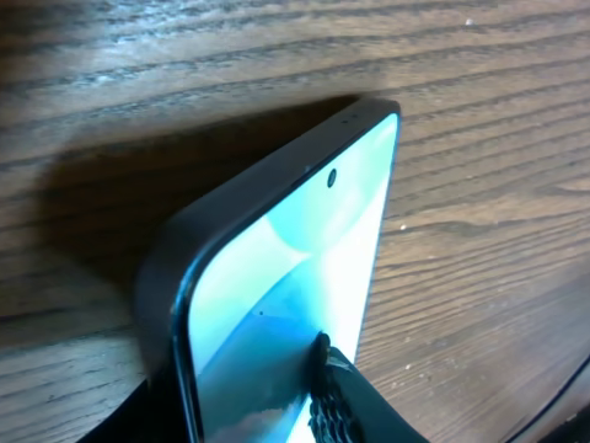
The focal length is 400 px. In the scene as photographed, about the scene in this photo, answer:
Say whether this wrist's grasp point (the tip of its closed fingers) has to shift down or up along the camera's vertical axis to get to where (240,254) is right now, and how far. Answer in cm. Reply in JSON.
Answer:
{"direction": "up", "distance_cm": 2.9}

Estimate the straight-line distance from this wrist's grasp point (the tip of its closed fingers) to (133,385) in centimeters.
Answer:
3.5

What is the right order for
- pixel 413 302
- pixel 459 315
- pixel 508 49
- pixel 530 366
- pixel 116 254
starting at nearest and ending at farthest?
pixel 116 254
pixel 508 49
pixel 413 302
pixel 459 315
pixel 530 366

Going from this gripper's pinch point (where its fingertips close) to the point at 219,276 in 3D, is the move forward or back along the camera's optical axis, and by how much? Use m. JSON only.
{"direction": "back", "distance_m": 0.038}

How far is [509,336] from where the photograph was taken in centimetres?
24.1

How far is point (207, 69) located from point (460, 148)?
8.5 cm

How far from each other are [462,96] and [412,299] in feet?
0.25

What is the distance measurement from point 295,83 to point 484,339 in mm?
193

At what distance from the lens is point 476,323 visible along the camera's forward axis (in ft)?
0.66

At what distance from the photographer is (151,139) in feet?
0.24

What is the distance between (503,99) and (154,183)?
0.347ft

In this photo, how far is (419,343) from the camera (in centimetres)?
18.0

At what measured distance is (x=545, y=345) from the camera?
0.29 metres

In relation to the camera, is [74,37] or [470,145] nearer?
[74,37]

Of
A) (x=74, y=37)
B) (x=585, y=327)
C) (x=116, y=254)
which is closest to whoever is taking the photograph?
(x=74, y=37)

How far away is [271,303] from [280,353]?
1.5 cm

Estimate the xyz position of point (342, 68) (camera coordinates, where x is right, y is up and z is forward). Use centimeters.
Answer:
(1.0, 3.3, 8.8)

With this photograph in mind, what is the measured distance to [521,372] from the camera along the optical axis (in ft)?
0.97

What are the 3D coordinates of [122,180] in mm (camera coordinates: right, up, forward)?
(-33, 8, 73)

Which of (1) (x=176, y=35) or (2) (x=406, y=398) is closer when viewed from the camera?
(1) (x=176, y=35)

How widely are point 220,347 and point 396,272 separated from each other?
0.298ft

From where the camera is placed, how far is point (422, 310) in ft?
0.54

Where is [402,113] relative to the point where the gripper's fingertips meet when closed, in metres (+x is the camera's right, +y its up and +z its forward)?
(0.036, 0.061, 0.010)

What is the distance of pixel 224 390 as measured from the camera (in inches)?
2.65

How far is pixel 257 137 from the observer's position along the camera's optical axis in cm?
8.5

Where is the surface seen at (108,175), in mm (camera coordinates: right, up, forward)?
(-34, 9, 71)

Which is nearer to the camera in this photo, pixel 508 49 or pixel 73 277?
pixel 73 277
